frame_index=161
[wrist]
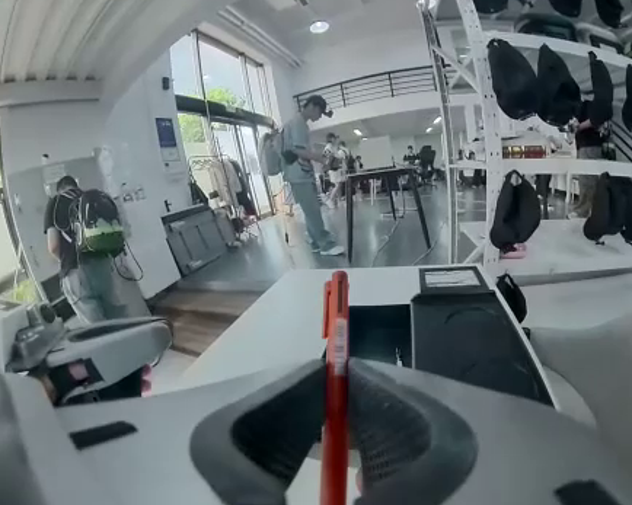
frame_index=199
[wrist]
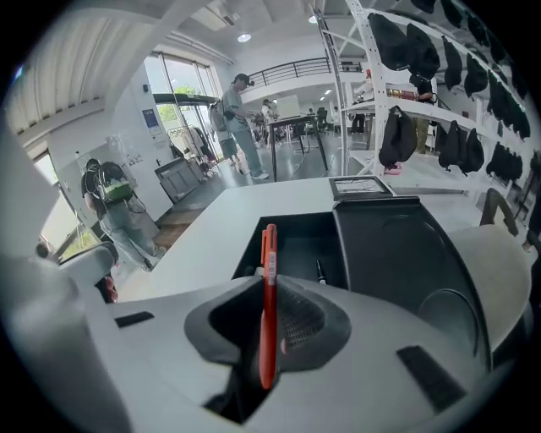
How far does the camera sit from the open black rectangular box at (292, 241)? Roughly 0.224 m.
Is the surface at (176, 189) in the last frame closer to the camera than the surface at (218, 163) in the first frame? Yes.
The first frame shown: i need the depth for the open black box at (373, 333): Roughly 0.368 m.
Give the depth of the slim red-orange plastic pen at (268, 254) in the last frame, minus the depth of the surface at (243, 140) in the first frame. -4.362 m.
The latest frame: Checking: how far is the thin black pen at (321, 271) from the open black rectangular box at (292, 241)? Roughly 0.080 m.
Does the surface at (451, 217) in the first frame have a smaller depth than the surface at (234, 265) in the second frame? No.
